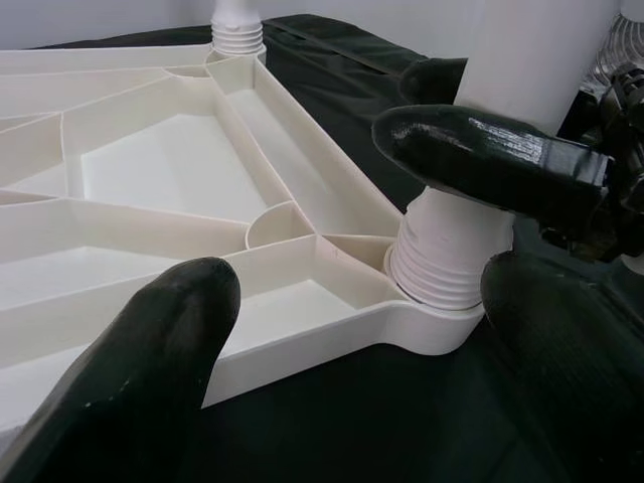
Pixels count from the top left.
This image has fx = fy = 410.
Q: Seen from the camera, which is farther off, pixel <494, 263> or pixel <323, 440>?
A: Pixel <323, 440> sits farther back.
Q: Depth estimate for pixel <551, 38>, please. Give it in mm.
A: About 108 millimetres from the camera.
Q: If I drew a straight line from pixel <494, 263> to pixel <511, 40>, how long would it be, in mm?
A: It comes to 64 millimetres.
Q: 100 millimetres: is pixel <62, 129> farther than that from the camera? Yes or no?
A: yes
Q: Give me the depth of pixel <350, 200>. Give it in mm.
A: 244 millimetres or so.
